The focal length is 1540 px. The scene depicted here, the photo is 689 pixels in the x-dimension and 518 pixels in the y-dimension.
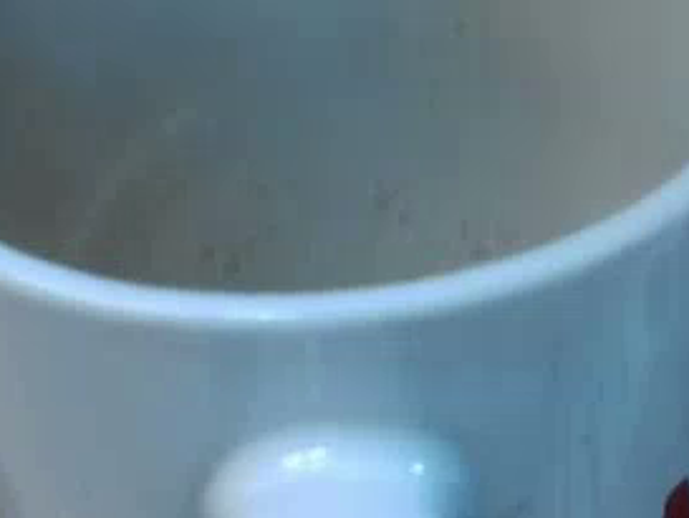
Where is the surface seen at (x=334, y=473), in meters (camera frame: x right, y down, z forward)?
(-0.001, 0.015, 0.109)

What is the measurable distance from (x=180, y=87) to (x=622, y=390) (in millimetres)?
74

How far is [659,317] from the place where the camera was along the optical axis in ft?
0.385

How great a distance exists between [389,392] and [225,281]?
0.261 ft

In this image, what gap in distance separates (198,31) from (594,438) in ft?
0.242

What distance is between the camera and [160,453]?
4.50 inches

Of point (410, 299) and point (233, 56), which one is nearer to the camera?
point (410, 299)

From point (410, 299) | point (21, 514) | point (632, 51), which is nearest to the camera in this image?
point (410, 299)

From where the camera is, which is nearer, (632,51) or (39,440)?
(39,440)

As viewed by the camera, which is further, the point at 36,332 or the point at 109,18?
the point at 109,18

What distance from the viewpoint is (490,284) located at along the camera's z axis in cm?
10.6

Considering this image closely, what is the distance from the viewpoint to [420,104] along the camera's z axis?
0.179 m

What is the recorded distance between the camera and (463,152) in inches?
7.07

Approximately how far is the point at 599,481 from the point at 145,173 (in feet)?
0.239

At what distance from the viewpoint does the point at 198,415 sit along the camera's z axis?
111 millimetres

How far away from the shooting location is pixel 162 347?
10.7 centimetres

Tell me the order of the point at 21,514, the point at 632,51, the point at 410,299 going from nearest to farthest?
the point at 410,299 < the point at 21,514 < the point at 632,51

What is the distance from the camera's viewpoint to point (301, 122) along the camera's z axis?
0.182m

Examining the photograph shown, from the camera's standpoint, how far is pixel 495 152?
6.99 inches

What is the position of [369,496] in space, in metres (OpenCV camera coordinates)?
(0.002, 0.017, 0.107)

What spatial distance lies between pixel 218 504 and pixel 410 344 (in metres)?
0.019

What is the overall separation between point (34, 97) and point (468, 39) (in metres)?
0.048

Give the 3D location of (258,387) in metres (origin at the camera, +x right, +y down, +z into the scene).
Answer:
(-0.006, 0.009, 0.108)
